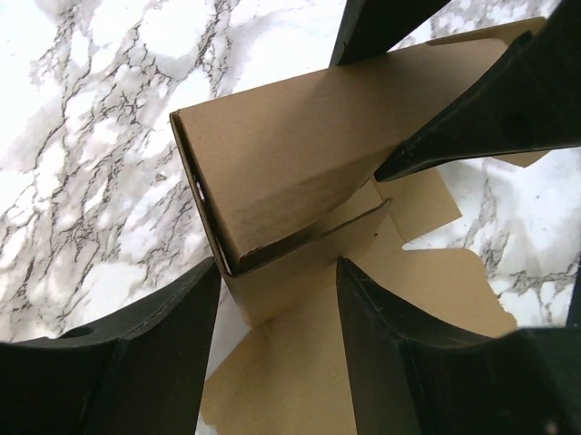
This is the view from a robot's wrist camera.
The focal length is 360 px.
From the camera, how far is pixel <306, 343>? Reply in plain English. It's 8.0 in away.
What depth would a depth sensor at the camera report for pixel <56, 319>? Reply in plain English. Roughly 7.3 in.
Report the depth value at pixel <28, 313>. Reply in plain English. It's about 7.3 in away.
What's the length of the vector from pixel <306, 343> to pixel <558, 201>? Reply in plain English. I get 8.5 in.
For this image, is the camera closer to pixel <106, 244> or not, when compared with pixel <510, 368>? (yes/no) no
